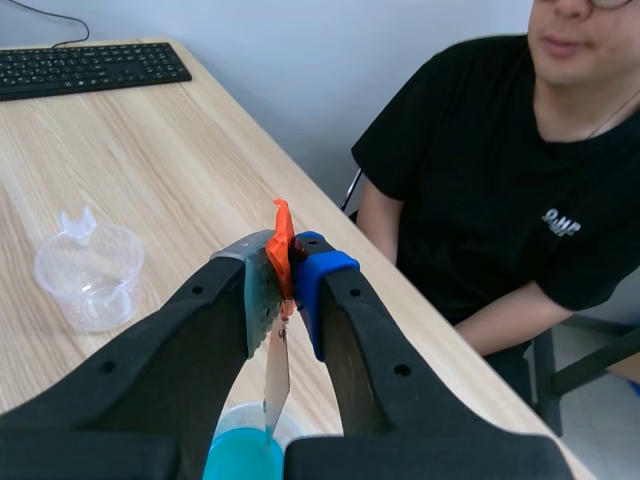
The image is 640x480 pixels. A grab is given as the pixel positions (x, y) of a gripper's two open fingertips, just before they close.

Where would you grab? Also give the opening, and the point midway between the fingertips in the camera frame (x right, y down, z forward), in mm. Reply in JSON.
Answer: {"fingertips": [[32, 250], [90, 264]], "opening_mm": 59, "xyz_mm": [-272, 20, 399]}

